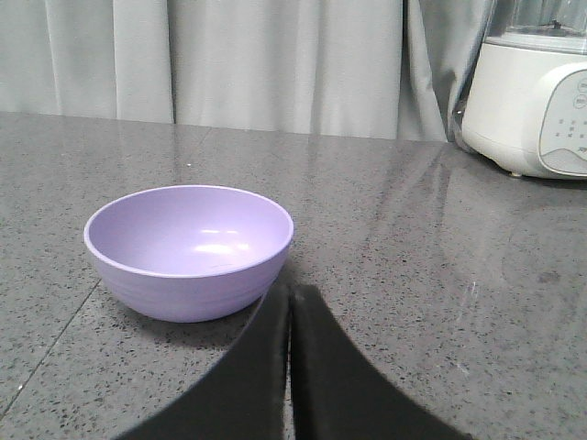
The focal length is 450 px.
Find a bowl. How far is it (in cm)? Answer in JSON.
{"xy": [190, 250], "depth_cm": 34.5}
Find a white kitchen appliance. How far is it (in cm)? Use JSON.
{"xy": [534, 100], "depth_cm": 55.9}
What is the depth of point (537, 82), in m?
0.553
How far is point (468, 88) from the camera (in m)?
0.755
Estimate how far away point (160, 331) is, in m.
0.286
